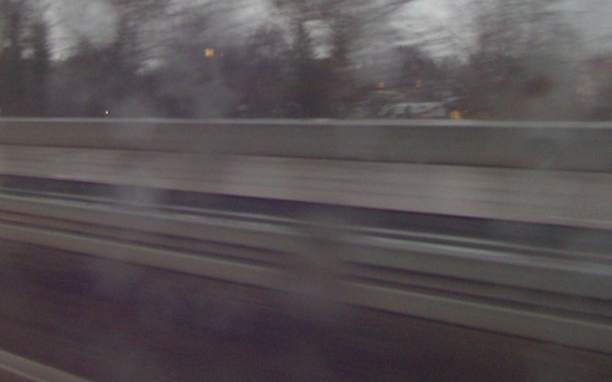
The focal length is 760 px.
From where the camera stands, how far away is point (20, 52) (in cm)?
3526

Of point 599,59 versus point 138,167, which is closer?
point 138,167

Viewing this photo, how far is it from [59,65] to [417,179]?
37469mm

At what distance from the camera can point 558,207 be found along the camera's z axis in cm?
355

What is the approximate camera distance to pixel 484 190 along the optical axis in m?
3.58

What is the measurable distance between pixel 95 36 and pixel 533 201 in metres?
29.5

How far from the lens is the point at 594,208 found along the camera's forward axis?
3.39 metres

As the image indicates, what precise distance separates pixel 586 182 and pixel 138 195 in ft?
27.7

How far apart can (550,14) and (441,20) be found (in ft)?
14.5

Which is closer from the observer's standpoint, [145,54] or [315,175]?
[315,175]

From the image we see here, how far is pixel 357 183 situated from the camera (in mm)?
3803

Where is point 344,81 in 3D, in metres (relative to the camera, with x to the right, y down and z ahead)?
(1.32, -3.77, 27.38)

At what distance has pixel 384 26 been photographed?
25.4m

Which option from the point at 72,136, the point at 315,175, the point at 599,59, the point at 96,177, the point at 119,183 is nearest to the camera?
the point at 315,175

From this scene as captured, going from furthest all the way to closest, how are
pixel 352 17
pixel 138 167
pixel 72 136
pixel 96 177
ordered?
pixel 72 136 > pixel 352 17 > pixel 96 177 > pixel 138 167

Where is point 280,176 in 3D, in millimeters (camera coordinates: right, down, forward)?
(-141, -77, 4039)

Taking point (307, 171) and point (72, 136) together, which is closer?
point (307, 171)

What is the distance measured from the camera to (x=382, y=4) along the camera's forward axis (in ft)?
71.8

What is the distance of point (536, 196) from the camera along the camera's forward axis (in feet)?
11.1

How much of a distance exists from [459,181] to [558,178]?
0.42 m

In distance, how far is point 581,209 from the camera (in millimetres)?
3419

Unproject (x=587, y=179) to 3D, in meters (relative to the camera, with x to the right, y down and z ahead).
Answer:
(1.10, -0.06, 3.26)

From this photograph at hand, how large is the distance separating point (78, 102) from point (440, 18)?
1592 centimetres
